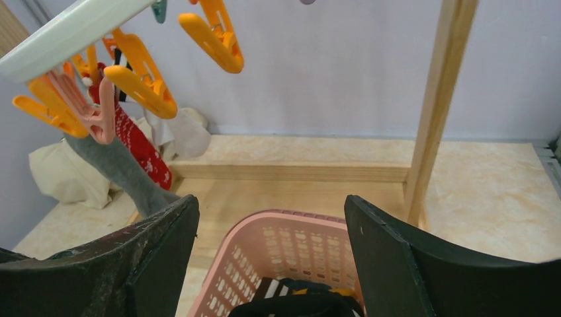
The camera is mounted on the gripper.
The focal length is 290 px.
1. Looking at this shot, are the fingertips on the right side of the grey sock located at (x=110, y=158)?
A. Yes
B. No
A
2. If the robot picked up the grey sock, which horizontal direction would it need to carry it to reach the pink basket located at (x=283, y=244)?
A. right
B. left
A
3. To drag the grey sock across to the pink basket located at (x=283, y=244), does it go up or down in the image?
A. down
B. up
A
